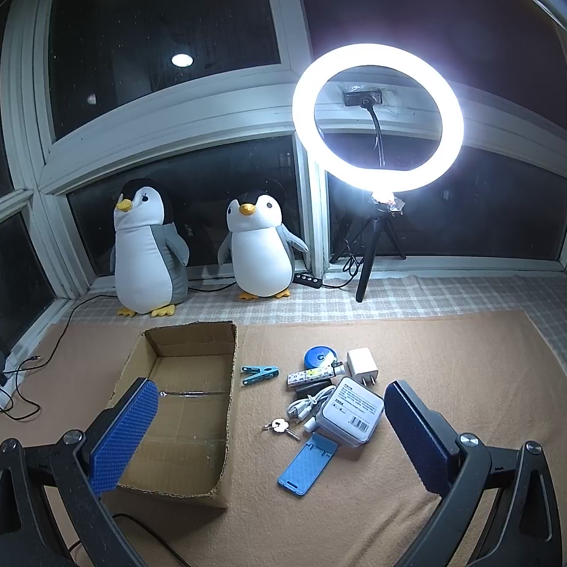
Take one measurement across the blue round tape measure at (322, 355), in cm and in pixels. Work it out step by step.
Physical span: about 5.0 cm
Edge pixels: (303, 359), (336, 353)
Apparent span = sqrt((336 - 303)^2 + (359 - 353)^2) = 34 px
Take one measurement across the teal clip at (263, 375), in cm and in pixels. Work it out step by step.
Physical span: about 4.8 cm
Edge pixels: (246, 375), (278, 375)
Apparent span = 278 - 246 = 32 px
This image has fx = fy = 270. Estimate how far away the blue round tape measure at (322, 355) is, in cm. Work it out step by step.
Depth = focal length * physical span / apparent span = 270 * 5.0 / 34 = 39.7 cm
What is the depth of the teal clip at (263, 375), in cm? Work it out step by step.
Depth = focal length * physical span / apparent span = 270 * 4.8 / 32 = 40.5 cm
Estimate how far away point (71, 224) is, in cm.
60.6
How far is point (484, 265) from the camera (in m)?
0.546
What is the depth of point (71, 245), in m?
0.621
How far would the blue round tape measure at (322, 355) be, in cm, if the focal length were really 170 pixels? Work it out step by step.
Depth = focal length * physical span / apparent span = 170 * 5.0 / 34 = 25.0 cm
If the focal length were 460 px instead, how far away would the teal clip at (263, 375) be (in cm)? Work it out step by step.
Depth = focal length * physical span / apparent span = 460 * 4.8 / 32 = 69.0 cm
